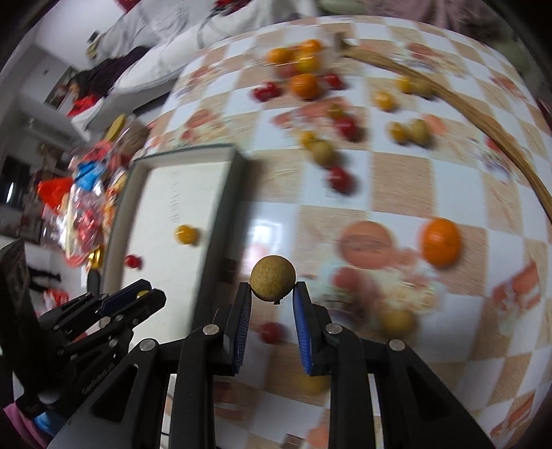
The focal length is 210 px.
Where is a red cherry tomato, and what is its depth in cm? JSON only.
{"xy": [271, 332], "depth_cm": 16.9}
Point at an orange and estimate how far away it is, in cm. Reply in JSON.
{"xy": [441, 239], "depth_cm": 11.9}
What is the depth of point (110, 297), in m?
0.14
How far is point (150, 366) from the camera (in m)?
0.06
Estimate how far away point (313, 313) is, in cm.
9.0
